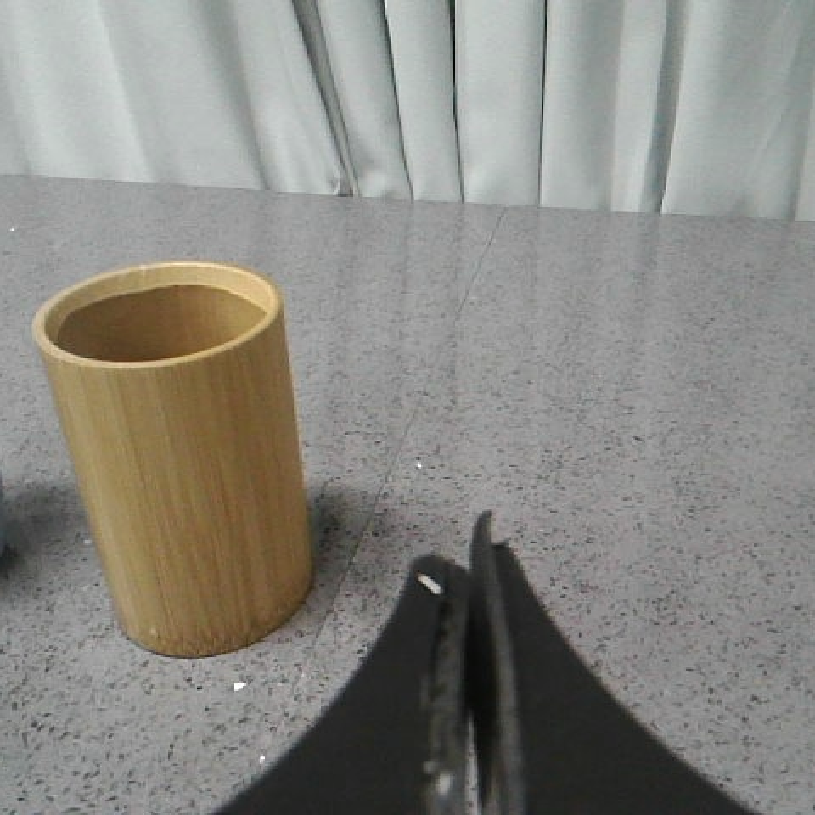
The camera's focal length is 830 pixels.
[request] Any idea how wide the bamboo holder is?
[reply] Somewhere near 76 mm.
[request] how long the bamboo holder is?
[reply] I'd say 150 mm.
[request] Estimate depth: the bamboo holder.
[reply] About 302 mm.
